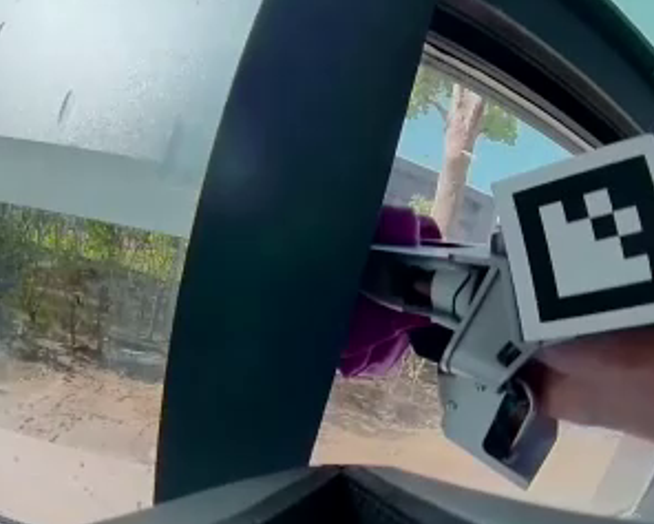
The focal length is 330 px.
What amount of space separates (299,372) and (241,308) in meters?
0.039

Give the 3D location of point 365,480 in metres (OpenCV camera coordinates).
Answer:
(0.012, 0.066, 0.088)

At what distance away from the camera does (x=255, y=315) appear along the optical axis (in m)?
0.138

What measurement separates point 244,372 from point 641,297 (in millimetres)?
157

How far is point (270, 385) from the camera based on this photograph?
14.2 centimetres

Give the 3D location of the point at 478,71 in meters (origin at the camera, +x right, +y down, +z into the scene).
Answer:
(0.143, -0.186, 0.286)

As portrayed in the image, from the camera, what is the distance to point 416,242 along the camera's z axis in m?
0.205

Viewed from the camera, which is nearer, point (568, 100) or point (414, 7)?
point (414, 7)

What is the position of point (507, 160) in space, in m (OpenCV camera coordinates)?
(0.201, -0.118, 0.344)

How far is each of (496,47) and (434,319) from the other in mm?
277

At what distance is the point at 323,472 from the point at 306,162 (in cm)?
11.8

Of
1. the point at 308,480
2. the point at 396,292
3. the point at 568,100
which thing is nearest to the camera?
the point at 308,480

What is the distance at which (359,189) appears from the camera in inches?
5.76

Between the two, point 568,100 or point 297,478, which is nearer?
point 297,478

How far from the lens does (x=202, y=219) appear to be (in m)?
0.131

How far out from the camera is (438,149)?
1.070 feet

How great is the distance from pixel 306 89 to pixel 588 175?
0.380 ft

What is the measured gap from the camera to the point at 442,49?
272mm

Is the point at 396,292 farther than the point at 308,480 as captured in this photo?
Yes

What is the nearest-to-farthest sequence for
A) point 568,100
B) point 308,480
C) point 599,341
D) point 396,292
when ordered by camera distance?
1. point 308,480
2. point 599,341
3. point 396,292
4. point 568,100

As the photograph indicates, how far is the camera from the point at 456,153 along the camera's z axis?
1.087 feet

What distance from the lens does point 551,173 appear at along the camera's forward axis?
4.21 inches

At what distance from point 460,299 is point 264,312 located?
0.291ft
